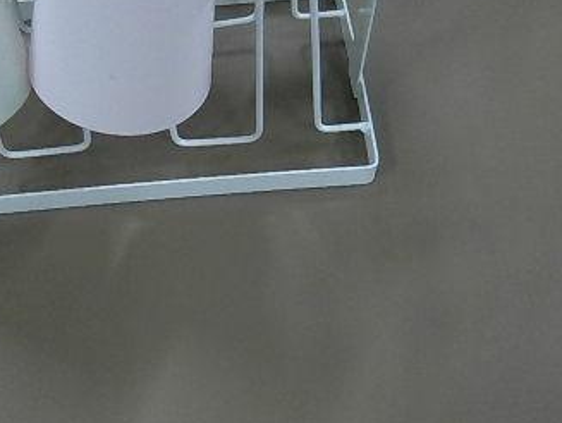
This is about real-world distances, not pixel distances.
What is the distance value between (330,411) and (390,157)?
14.1cm

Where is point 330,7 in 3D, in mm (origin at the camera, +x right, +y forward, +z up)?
(28, 473, 116)

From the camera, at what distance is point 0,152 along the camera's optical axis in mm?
388

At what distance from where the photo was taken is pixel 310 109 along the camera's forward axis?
433 millimetres

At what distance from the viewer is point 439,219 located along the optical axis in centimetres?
40.1

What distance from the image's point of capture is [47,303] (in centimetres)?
36.6

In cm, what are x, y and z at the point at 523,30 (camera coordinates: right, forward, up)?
(13.5, 47.0, 10.0)

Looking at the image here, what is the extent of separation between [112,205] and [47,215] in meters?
0.03

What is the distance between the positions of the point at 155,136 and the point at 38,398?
14.9cm

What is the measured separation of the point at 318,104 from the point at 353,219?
0.06 meters

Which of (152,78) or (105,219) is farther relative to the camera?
(105,219)

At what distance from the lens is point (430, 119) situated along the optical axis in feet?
1.42

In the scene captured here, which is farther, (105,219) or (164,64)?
(105,219)

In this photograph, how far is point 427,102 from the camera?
0.44m

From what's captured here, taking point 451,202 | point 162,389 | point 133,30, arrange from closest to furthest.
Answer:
point 133,30, point 162,389, point 451,202

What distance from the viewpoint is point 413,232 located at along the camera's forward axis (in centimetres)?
39.6

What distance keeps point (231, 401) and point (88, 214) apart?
12.0 cm

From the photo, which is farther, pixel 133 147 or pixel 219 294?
pixel 133 147

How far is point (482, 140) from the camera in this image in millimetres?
428

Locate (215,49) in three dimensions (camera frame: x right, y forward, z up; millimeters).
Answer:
(-37, 452, 90)

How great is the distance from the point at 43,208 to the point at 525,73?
0.27 meters

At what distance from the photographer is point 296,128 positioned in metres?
0.43

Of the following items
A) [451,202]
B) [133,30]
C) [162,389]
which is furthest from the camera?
[451,202]
